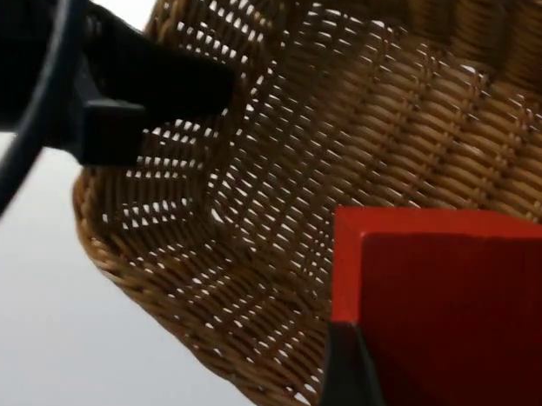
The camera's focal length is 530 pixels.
### What depth does the camera see the point at (122, 274) at?
Around 23.6 cm.

### Is the separation between the point at (444, 394) and the camera under 30 cm? Write 1 for yes and 0 for no.
1

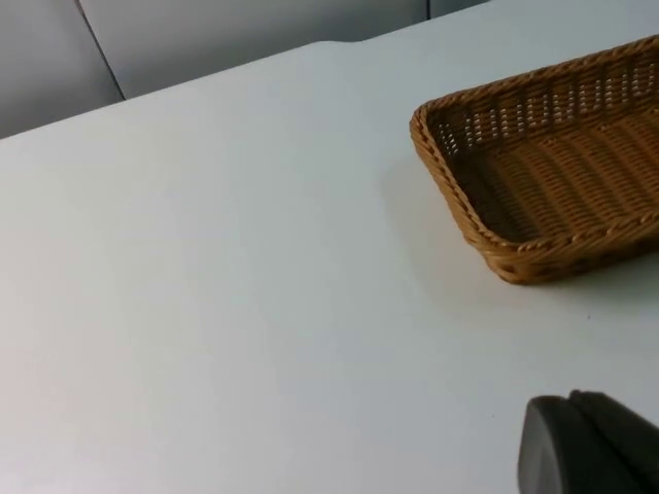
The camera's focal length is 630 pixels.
### What depth does the camera see the point at (162, 105) at?
Around 71.9 cm.

### Is the separation between the point at (618, 205) and the camera under 70 cm? Write 1 for yes and 0 for no.
1

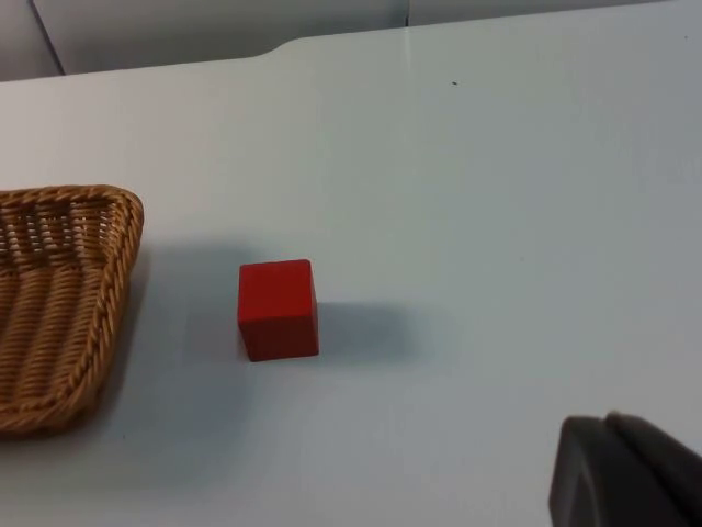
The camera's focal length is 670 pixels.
### What depth does the camera see the point at (591, 82) at?
Around 66.1 cm.

### Is the separation between the point at (692, 165) and the camera under 100 cm? Write 1 for yes and 0 for no.
1

